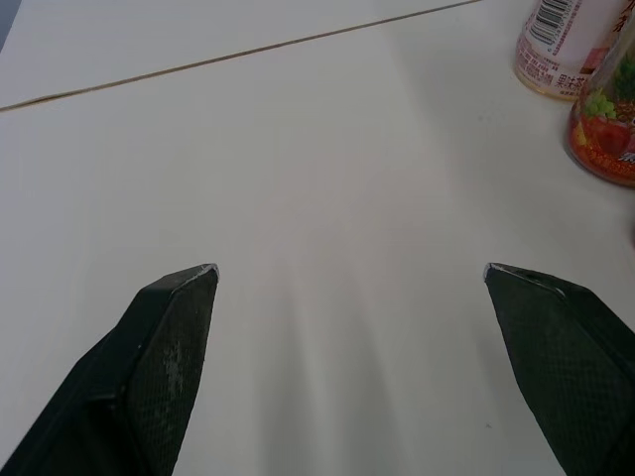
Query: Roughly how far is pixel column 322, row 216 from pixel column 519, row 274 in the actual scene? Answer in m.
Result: 0.117 metres.
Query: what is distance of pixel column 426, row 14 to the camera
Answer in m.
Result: 0.276 metres.
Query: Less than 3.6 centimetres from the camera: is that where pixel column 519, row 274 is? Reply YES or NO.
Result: NO.
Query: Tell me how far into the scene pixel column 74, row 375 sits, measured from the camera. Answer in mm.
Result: 59 millimetres.
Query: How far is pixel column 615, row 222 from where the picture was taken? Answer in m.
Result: 0.177 metres.
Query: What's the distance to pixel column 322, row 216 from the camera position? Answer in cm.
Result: 19.4 centimetres.
